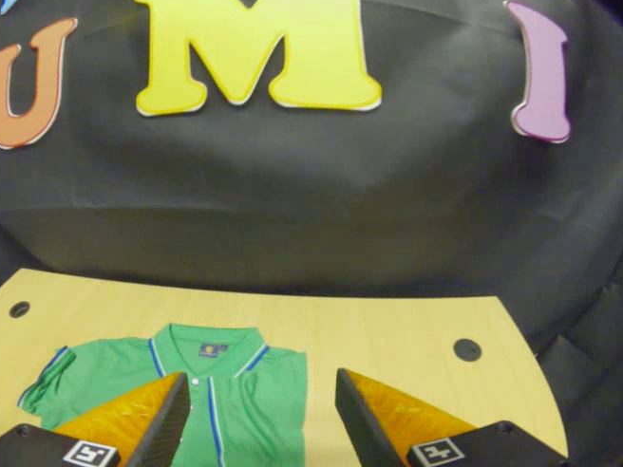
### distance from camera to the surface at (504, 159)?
41.6 centimeters, roughly.

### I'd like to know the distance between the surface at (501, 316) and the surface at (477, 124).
It comes to 39.4 centimeters.

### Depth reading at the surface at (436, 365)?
39.2 centimeters.

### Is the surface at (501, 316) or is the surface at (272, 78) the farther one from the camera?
That's the surface at (501, 316).

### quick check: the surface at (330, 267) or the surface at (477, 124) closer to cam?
The surface at (477, 124) is in front.

